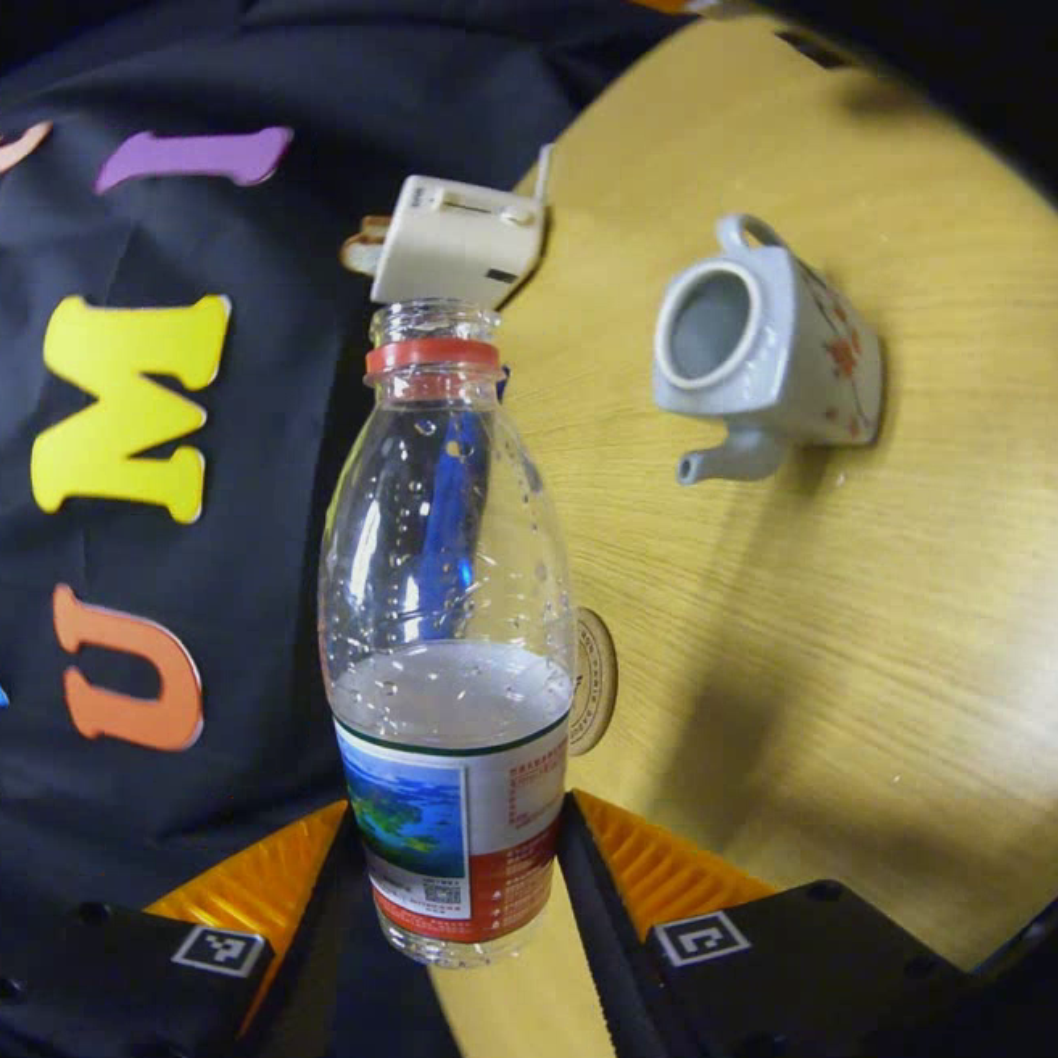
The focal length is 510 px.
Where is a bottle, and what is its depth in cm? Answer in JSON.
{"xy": [446, 601], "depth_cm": 9.9}
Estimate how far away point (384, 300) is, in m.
0.488
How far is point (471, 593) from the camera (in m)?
0.099
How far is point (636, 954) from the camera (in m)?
0.064
